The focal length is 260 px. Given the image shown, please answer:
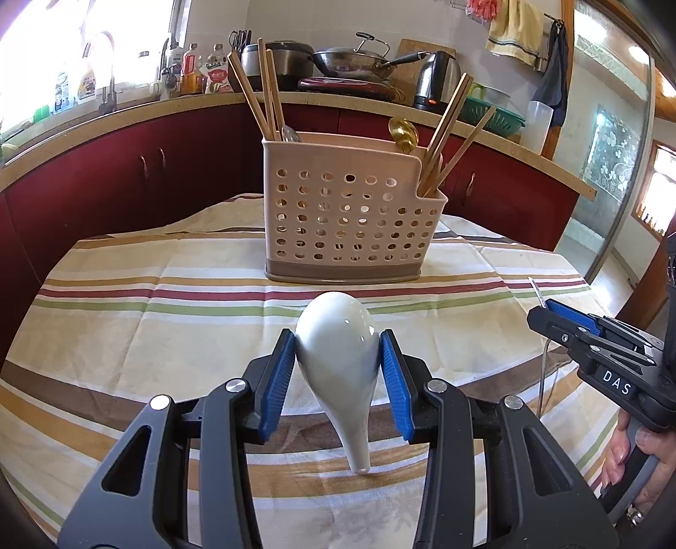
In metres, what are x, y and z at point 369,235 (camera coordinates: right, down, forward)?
(0.032, -0.036, 0.255)

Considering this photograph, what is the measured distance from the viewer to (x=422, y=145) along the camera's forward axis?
61.1cm

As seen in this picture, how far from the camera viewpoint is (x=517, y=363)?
0.220 m

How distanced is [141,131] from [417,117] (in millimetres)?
701

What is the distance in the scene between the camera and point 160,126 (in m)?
0.476

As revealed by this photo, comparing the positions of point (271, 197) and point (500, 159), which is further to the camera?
point (500, 159)

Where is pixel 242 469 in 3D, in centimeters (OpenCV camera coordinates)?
(-2.3, 4.7, 4.6)

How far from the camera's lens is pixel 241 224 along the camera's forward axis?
389 millimetres

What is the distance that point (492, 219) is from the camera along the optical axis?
0.649 meters

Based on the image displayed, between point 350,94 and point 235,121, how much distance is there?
39.4 centimetres

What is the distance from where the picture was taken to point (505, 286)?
0.320 metres

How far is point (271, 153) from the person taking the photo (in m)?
0.194

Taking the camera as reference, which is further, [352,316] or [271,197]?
[271,197]

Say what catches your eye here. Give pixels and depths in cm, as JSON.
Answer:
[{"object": "white ceramic spoon", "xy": [338, 346], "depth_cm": 10.7}, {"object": "gold spoon", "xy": [403, 133], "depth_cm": 25.4}, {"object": "beige perforated utensil holder", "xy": [342, 220], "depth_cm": 24.3}, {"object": "striped tablecloth", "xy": [126, 320], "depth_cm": 19.9}]

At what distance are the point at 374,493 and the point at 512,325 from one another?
25.0cm

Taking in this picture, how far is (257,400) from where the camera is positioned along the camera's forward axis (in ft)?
0.233

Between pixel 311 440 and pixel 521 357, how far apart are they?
23.5 cm

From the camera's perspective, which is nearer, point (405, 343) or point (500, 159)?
point (405, 343)
